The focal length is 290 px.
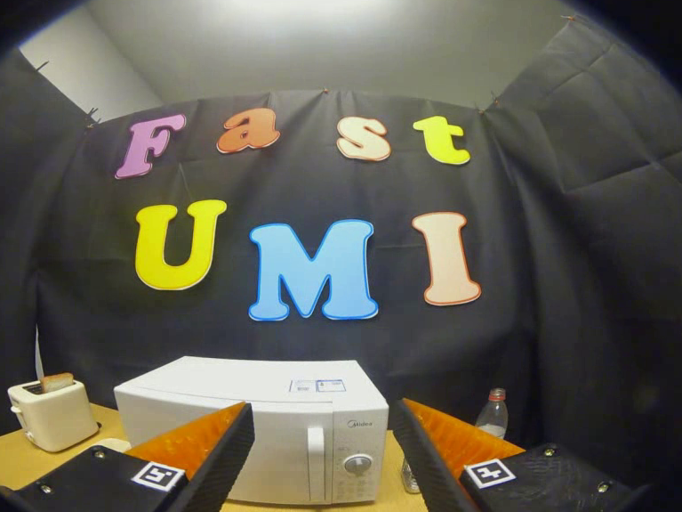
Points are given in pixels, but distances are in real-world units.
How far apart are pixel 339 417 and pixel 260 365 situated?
0.253m

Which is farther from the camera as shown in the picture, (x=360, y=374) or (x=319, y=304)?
(x=319, y=304)

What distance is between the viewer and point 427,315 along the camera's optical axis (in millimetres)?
719

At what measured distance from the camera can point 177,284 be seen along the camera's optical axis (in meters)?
0.732

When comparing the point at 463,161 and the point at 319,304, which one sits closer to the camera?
the point at 319,304

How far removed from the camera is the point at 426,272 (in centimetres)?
75.5

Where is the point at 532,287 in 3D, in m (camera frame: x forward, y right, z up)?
(0.696, 0.544, -0.082)

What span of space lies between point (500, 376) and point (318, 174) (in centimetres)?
85.1

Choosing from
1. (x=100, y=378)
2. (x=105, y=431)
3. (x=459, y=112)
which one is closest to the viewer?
(x=105, y=431)

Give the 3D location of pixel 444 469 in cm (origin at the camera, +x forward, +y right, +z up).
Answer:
(6.9, 3.8, -8.2)

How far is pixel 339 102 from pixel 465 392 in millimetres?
1184

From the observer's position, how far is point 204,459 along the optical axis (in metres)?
0.072

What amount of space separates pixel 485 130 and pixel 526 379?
3.269 feet

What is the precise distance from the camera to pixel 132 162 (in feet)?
2.702

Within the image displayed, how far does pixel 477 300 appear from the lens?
0.720 metres

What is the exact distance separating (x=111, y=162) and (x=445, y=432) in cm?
127.0

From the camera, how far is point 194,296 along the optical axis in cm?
73.2

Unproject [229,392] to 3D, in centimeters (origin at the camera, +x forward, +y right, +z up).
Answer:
(32.2, -14.6, -20.1)

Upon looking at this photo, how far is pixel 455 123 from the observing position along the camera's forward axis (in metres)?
0.959

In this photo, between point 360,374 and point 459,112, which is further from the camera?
point 459,112

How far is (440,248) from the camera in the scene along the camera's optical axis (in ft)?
2.524

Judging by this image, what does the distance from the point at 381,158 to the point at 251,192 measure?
0.424m

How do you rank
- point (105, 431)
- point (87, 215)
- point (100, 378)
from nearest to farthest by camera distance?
point (105, 431) < point (100, 378) < point (87, 215)
